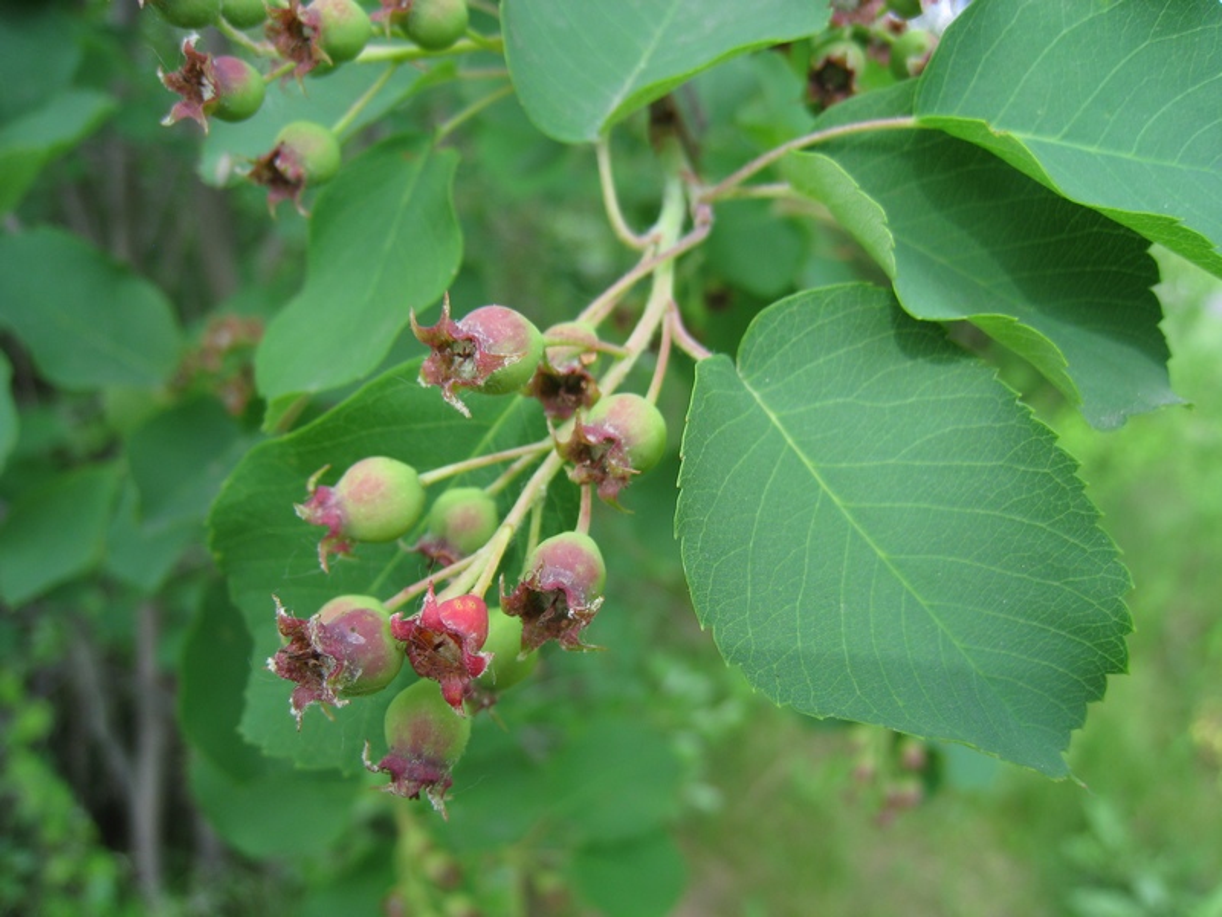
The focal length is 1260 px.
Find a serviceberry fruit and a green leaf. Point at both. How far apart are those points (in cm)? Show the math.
Serviceberry fruit: at (422, 745), depth ≈ 11.0 cm
Green leaf: at (897, 534), depth ≈ 11.6 cm
Gap across the image ≈ 4.7 cm
Depth gap = 11.6 - 11.0 = 0.6 cm
Distance = sqrt(gap across the image^2 + depth gap^2) = sqrt(4.7^2 + 0.6^2) = 4.7 cm
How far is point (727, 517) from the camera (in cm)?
11.6
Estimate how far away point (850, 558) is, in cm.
11.6
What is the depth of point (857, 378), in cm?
12.3
